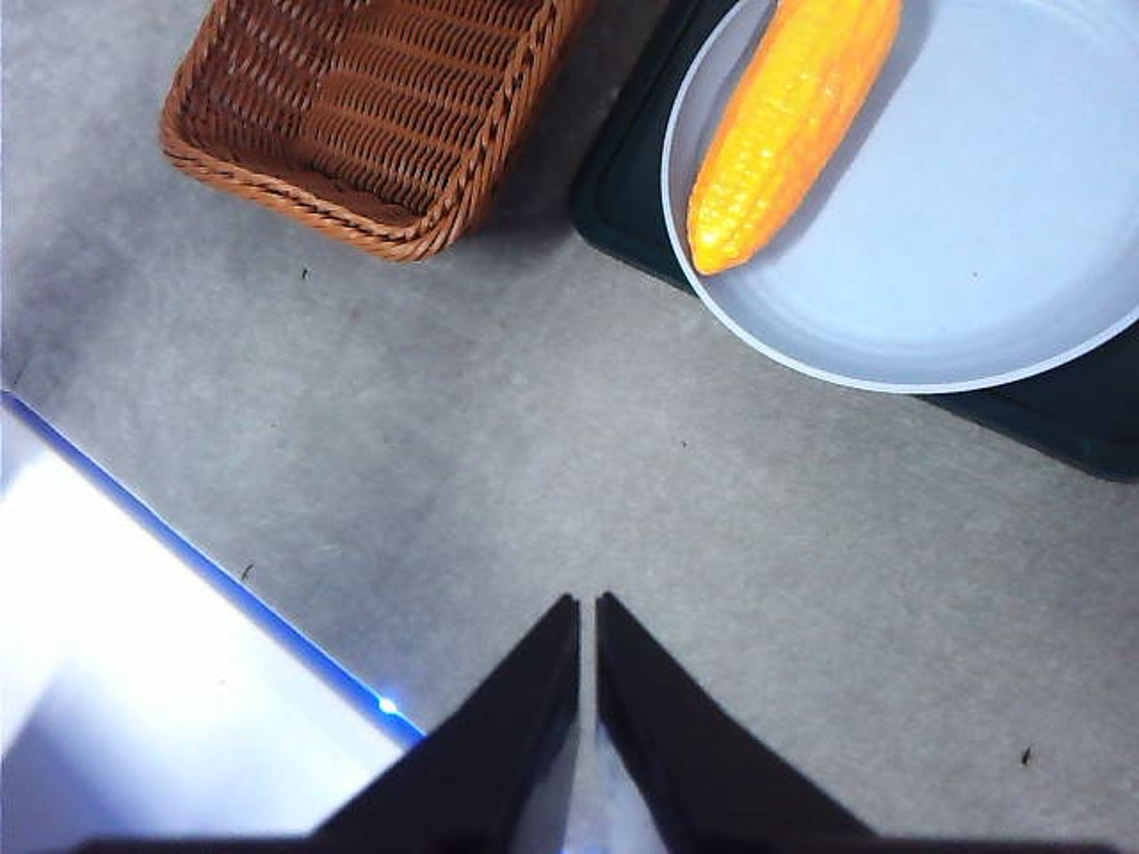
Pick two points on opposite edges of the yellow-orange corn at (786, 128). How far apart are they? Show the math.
Physical span ≈ 4.5 cm
Edges: (730, 100), (834, 152)
Span in the image = √((834 − 730)² + (152 − 100)²) = 116 px
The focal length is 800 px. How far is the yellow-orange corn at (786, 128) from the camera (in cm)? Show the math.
Distance from the camera = focal length × physical span ÷ span in the image = 800 × 4.5 ÷ 116 = 31.0 cm
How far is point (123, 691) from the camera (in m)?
0.411
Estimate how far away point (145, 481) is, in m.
0.436
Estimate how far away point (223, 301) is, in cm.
44.4
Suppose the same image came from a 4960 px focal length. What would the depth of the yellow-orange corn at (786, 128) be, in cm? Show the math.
Distance from the camera = focal length × physical span ÷ span in the image = 4960 × 4.5 ÷ 116 = 192.4 cm
